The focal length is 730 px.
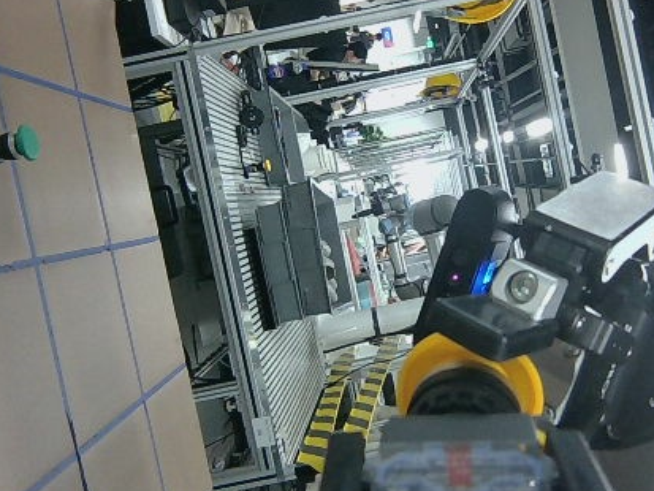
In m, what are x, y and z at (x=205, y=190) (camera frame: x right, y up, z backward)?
(-0.323, 0.147, -1.995)

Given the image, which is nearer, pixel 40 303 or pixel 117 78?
pixel 40 303

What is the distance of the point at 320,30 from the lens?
6.538ft

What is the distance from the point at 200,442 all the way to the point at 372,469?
134.4 cm

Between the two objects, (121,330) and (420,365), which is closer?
(420,365)

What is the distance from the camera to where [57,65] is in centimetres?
110.7

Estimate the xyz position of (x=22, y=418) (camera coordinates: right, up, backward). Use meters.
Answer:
(-0.327, -0.187, -0.840)

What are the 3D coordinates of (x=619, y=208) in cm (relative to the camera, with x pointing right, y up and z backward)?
(9.1, 1.1, -22.2)

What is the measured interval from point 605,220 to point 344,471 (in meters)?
0.12

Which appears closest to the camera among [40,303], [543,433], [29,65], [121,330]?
[543,433]

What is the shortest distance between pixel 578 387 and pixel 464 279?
101 mm

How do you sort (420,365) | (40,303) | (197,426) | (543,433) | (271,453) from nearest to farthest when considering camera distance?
(543,433) < (420,365) < (40,303) < (197,426) < (271,453)

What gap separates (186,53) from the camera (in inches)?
78.60

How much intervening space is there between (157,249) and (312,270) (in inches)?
34.60

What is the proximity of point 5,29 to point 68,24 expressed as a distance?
21.8 cm

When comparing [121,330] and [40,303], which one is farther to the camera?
[121,330]

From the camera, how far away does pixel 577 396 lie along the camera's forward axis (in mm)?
243

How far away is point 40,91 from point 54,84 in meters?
0.05

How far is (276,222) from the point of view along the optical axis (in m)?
2.22

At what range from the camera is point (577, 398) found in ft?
0.80

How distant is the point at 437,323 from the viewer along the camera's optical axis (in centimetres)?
19.3

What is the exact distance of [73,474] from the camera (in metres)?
0.93

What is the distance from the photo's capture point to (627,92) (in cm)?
131.1
